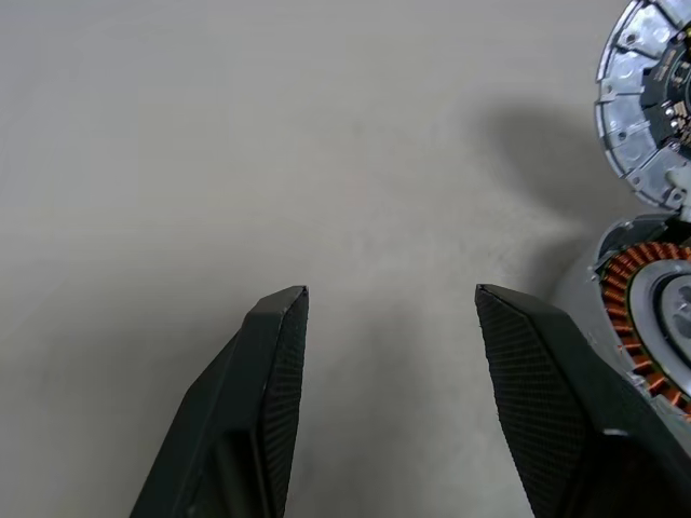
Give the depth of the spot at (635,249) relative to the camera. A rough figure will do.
It's 15 centimeters away.

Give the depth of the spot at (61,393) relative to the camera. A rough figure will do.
It's 10 centimeters away.

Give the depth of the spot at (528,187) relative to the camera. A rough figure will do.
It's 18 centimeters away.

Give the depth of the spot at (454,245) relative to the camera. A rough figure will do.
It's 16 centimeters away.

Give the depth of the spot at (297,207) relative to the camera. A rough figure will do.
It's 16 centimeters away.

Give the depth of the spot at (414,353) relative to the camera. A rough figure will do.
It's 13 centimeters away.

